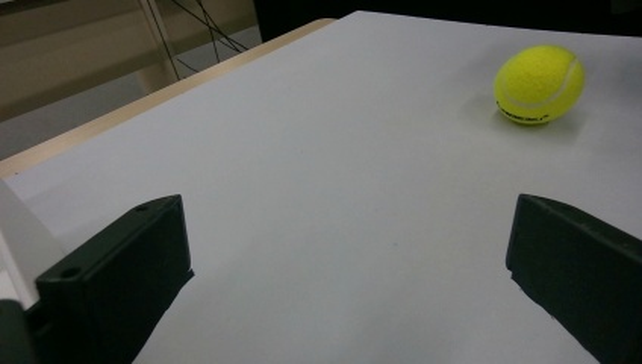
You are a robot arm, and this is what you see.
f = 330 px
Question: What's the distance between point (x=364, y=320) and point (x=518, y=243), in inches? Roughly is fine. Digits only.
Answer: 5

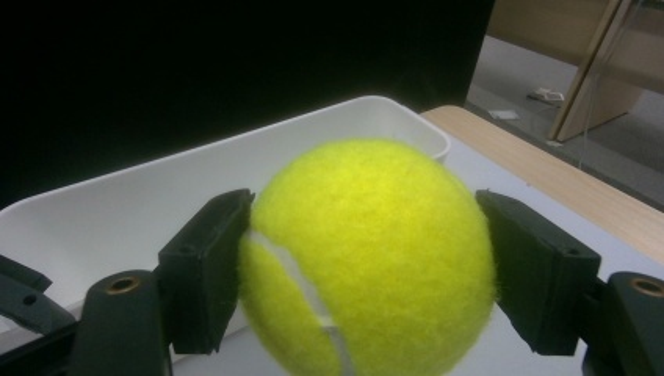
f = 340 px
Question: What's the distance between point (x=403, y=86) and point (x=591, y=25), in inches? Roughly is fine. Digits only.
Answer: 29

